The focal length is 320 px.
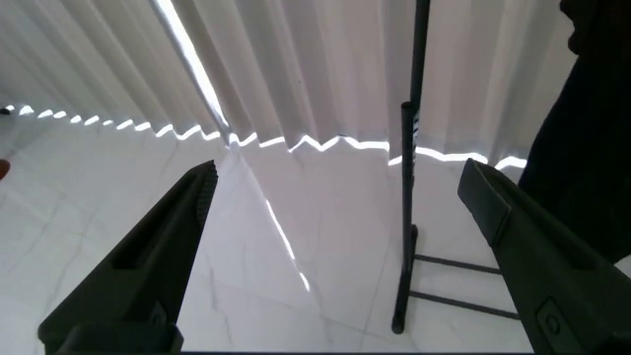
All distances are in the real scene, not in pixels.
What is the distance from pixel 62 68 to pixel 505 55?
7.385ft

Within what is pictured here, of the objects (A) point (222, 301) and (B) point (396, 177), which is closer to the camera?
(A) point (222, 301)

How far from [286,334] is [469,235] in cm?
75.8

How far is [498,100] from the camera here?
118.6cm

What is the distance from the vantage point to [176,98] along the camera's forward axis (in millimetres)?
1746

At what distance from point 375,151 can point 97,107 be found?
5.939 feet

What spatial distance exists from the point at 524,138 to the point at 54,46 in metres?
2.36

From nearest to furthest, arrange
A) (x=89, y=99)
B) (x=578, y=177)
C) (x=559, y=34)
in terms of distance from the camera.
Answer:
1. (x=578, y=177)
2. (x=559, y=34)
3. (x=89, y=99)

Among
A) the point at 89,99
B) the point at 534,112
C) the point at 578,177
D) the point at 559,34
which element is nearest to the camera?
the point at 578,177

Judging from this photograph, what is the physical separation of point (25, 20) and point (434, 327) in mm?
2330

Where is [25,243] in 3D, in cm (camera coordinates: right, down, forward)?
(-142.6, 31.8, 158.4)

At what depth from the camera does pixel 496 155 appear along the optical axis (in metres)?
1.33

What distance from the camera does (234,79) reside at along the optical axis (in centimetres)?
147.5

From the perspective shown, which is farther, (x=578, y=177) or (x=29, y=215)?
(x=29, y=215)

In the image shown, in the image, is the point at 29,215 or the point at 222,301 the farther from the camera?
the point at 29,215

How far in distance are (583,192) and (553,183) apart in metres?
0.06

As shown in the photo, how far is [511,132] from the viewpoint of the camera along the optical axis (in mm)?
1283

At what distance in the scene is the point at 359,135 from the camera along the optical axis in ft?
5.20

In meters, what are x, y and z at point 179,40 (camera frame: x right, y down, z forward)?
(-0.568, -0.595, 1.370)

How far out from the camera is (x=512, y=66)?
1.07 metres

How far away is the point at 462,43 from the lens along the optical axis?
108.5cm

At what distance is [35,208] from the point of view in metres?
1.74

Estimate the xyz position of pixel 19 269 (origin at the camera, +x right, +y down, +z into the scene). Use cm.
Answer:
(-135.8, 42.0, 147.9)
